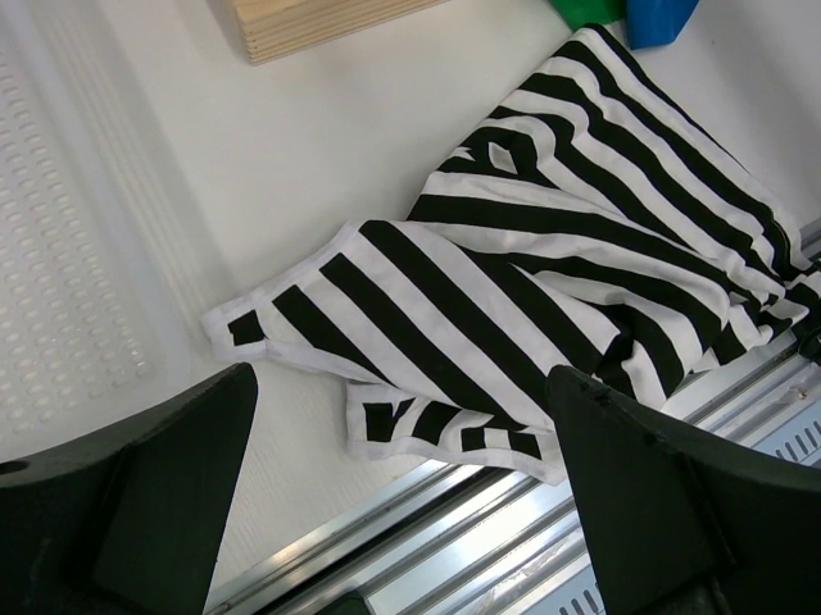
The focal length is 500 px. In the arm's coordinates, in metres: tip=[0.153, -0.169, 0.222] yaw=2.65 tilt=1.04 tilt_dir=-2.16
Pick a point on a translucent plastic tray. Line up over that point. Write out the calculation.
Translucent plastic tray: pixel (93, 338)
Spot straight below the gripper: (361, 386)
Gap right in the picture ≈ -0.180 m
Gap up in the picture ≈ 0.029 m
Picture right, in the arm's axes = (cos(yaw), sin(yaw)) = (cos(2.65), sin(2.65)) = (-0.882, 0.472)
Picture up, in the arm's axes = (-sin(yaw), cos(yaw)) = (-0.472, -0.882)
Move = gap right × picture right + gap up × picture up = -0.180 × (-0.882, 0.472) + 0.029 × (-0.472, -0.882) = (0.145, -0.111) m
New position = tip + move = (0.153, -0.169) + (0.145, -0.111) = (0.298, -0.280) m
Length of the move = √(0.145² + (-0.111)²) = 0.183 m
Already lined up (within 0.02 m)? 0.183 ≥ 0.02, so no
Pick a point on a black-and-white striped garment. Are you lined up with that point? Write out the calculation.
Black-and-white striped garment: pixel (592, 236)
Spot straight below the gripper: (361, 386)
Gap right in the picture ≈ 0.148 m
Gap up in the picture ≈ 0.101 m
Picture right, in the arm's axes = (cos(yaw), sin(yaw)) = (cos(2.65), sin(2.65)) = (-0.882, 0.472)
Picture up, in the arm's axes = (-sin(yaw), cos(yaw)) = (-0.472, -0.882)
Move = gap right × picture right + gap up × picture up = 0.148 × (-0.882, 0.472) + 0.101 × (-0.472, -0.882) = (-0.178, -0.019) m
New position = tip + move = (0.153, -0.169) + (-0.178, -0.019) = (-0.025, -0.188) m
Length of the move = √((-0.178)² + (-0.019)²) = 0.179 m
Lined up (within 0.02 m)? 0.179 ≥ 0.02, so no
